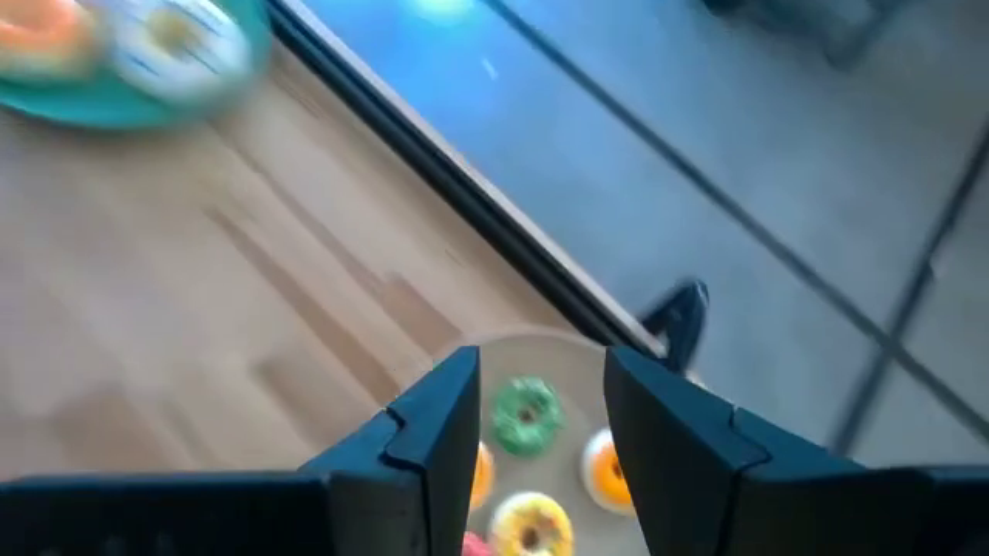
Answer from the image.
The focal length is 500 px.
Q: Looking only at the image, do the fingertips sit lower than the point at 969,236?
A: Yes.
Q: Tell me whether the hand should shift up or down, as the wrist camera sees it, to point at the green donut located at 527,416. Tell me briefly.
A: Move down in the image.
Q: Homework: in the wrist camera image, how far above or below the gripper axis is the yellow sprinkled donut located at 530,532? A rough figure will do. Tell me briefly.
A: 18 centimeters down in the tool frame.
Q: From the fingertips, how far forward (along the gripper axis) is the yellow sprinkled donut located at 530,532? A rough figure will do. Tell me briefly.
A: 13 centimeters in the pointing direction.
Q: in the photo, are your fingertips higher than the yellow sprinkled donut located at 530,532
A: Yes.
